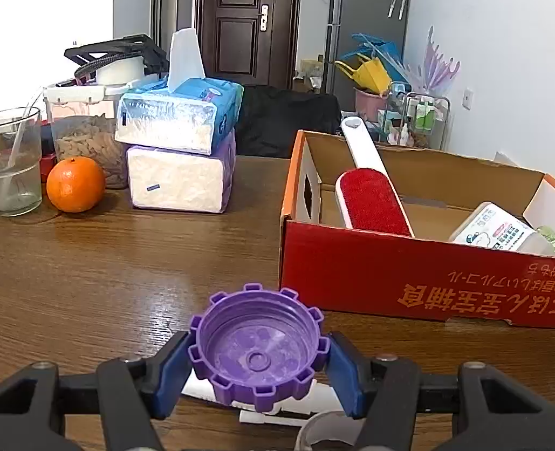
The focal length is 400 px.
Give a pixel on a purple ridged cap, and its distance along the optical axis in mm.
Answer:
[257, 356], 144 mm

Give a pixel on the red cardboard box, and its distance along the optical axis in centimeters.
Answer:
[434,280], 26.3 centimeters

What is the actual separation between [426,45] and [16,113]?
2.404m

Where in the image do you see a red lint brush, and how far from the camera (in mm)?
[370,194], 350 mm

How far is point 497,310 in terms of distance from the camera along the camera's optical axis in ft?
0.892

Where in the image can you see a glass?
(6, 168)

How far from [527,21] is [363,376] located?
62.24 inches

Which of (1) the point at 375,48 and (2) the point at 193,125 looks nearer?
(2) the point at 193,125

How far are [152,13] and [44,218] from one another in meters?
3.281

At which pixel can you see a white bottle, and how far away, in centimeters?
[497, 229], 30.7 centimeters

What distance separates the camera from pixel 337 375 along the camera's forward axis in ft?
0.396

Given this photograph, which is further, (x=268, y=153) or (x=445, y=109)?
(x=445, y=109)

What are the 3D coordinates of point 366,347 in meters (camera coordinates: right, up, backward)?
(0.060, -0.081, -0.258)

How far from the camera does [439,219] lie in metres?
0.443

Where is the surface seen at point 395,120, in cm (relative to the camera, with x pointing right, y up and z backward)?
(63.8, 56.9, -207.4)

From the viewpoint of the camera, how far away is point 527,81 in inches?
46.43

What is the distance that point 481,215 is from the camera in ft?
1.070

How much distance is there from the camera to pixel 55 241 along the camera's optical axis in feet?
1.112

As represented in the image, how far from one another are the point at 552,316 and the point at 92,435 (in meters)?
0.342

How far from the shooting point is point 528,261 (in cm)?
24.6

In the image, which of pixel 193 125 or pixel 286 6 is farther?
pixel 286 6

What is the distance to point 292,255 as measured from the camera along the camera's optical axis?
10.42 inches
